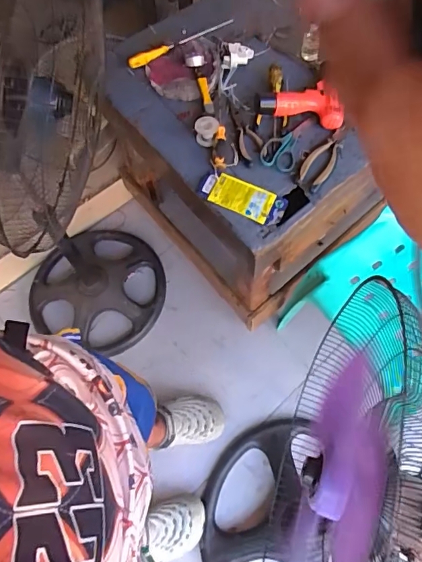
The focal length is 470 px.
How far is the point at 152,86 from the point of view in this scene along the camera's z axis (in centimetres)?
105.0

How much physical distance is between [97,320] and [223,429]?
494mm

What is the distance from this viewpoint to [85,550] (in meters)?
0.341

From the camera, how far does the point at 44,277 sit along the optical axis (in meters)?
1.559

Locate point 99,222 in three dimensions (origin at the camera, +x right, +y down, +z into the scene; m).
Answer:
(-0.372, -0.214, 1.623)

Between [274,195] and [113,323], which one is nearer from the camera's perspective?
[274,195]

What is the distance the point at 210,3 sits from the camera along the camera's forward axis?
1.143m

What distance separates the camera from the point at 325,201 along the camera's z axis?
91.7cm

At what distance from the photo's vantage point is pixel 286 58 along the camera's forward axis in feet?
3.413

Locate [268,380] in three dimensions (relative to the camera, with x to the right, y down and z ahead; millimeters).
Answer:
(178, 276, 1453)

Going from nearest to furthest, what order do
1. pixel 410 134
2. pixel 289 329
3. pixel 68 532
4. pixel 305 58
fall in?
1. pixel 410 134
2. pixel 68 532
3. pixel 305 58
4. pixel 289 329

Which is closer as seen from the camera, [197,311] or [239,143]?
[239,143]

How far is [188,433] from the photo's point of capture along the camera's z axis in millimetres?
1341

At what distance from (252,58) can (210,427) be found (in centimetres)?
97.4

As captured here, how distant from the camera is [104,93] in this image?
3.506ft

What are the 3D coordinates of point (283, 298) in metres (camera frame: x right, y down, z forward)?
(0.212, 0.037, 1.358)

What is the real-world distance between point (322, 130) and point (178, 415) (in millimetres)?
836

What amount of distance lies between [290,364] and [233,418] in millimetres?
223

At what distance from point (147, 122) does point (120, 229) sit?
66.4 centimetres

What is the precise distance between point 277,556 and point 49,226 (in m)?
0.953

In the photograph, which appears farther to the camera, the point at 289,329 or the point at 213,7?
the point at 289,329

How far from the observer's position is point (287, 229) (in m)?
0.924

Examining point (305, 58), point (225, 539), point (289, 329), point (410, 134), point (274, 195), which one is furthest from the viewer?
point (289, 329)
